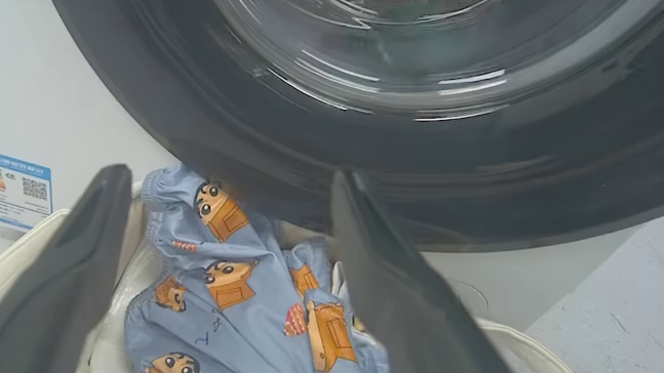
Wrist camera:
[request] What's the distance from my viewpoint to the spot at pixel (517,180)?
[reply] Looks like 38.5 cm.
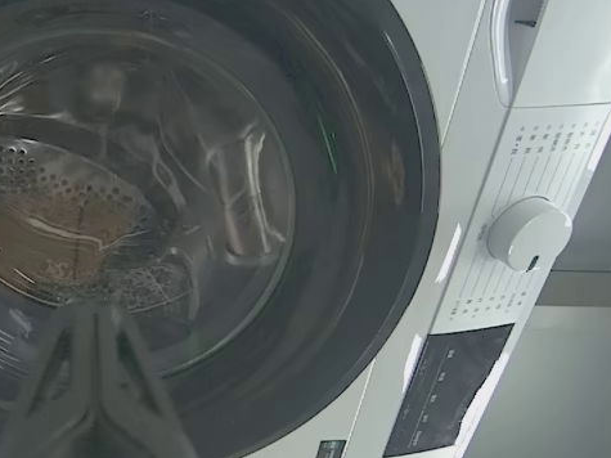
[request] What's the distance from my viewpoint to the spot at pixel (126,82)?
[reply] Looks like 42.8 cm.
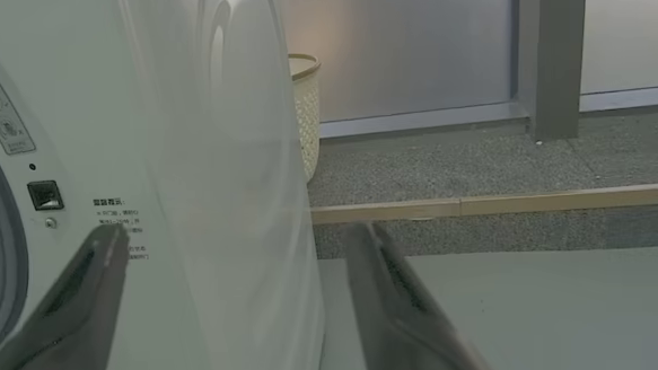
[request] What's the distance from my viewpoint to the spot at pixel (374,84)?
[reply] Looks like 131.9 cm.
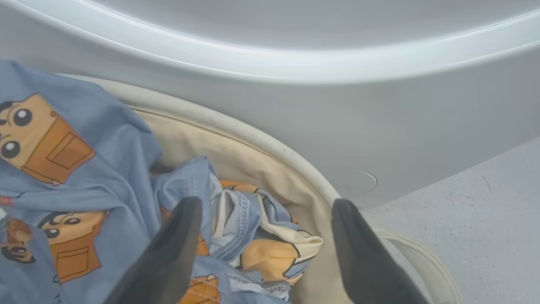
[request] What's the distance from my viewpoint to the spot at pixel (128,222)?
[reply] Looks like 17.8 cm.
